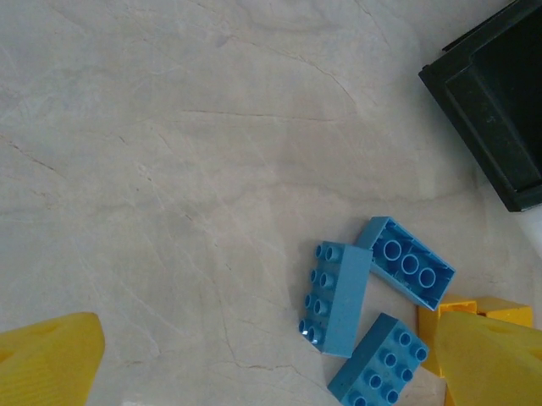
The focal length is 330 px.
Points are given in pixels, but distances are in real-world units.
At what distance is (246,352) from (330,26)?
0.742 feet

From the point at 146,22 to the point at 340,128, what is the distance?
5.55 inches

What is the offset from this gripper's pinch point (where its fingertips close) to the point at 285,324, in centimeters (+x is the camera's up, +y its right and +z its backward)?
(-4.2, 1.2, -12.1)

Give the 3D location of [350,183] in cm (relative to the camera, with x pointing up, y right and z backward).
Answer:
(1.4, 5.8, -23.0)

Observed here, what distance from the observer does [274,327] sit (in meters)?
0.21

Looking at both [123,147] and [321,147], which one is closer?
[123,147]

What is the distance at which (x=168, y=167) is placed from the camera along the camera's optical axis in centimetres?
20.0

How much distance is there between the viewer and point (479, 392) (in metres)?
0.07

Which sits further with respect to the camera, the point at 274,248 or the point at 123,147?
the point at 274,248

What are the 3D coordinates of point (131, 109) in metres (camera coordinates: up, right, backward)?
(0.056, -0.080, -0.196)

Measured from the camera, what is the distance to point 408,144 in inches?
9.58

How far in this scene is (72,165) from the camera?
18.6 cm

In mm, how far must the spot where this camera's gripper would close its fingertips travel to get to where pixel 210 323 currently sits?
120

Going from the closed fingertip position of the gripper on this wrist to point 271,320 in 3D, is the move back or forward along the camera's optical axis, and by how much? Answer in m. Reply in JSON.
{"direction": "forward", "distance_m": 0.118}

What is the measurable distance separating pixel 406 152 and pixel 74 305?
0.24 metres

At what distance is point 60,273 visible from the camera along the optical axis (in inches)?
7.17

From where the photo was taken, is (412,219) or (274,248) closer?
(274,248)

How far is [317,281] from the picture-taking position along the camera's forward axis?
208 mm

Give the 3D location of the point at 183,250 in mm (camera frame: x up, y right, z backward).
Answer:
(-28, -50, -199)

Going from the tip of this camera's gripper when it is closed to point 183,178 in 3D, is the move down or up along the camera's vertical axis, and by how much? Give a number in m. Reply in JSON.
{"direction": "up", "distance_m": 0.050}

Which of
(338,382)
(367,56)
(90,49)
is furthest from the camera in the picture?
(367,56)

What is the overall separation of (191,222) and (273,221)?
52 mm

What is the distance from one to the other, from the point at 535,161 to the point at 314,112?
0.15 m

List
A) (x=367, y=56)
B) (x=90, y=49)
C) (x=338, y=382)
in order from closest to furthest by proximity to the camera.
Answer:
(x=90, y=49) → (x=338, y=382) → (x=367, y=56)

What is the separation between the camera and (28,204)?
0.18 m

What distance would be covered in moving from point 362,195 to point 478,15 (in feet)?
0.60

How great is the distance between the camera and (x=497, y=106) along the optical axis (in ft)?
0.68
